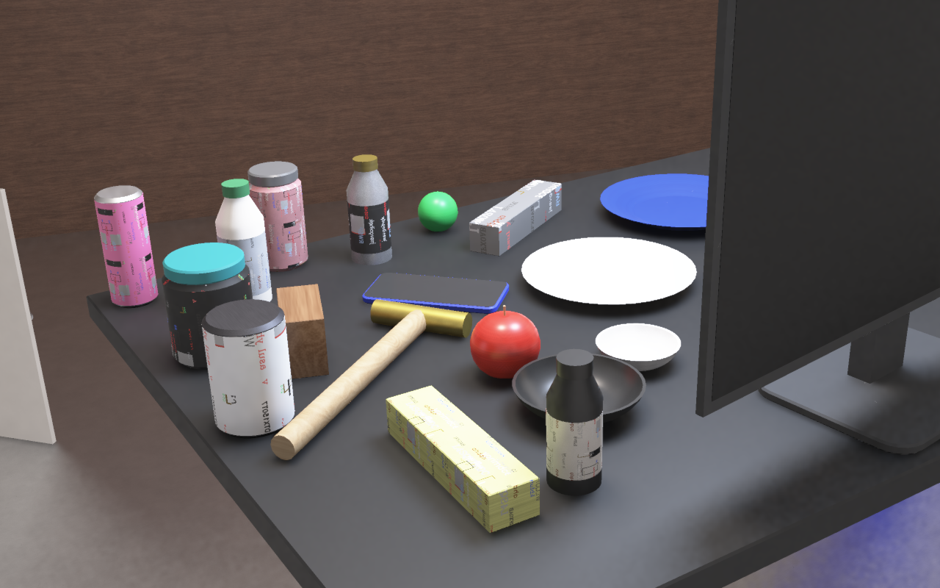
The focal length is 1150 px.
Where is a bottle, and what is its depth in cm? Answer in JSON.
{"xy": [245, 234], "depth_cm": 128.1}
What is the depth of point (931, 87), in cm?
98.0
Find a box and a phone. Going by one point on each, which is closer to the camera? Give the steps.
Box: at (463, 459), depth ≈ 94.2 cm
Phone: at (438, 292), depth ≈ 132.3 cm
Comparison: 94.2 < 132.3
Closer: box
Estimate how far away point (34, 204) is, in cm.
417.1
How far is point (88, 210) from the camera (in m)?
4.232
